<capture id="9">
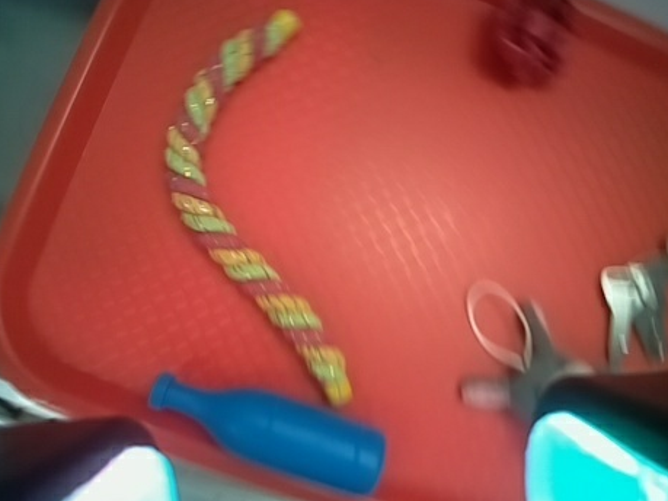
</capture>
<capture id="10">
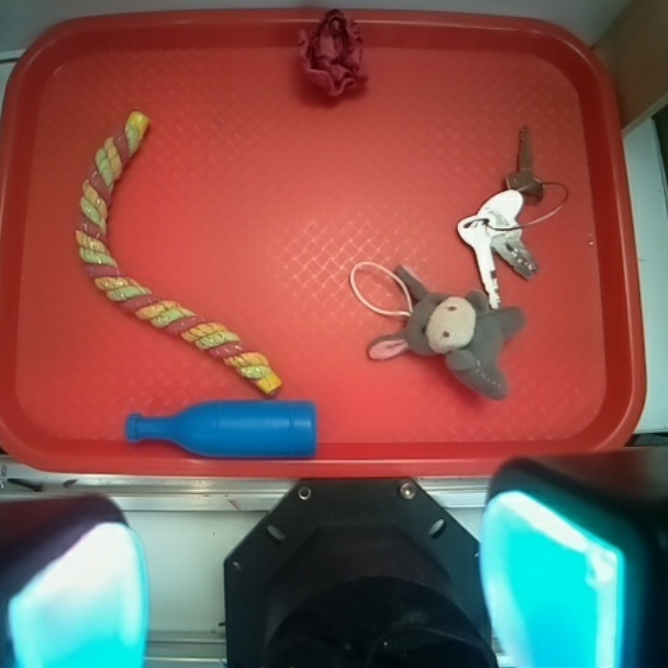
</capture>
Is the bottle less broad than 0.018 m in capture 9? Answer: No
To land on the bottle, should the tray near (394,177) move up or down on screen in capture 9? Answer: Down
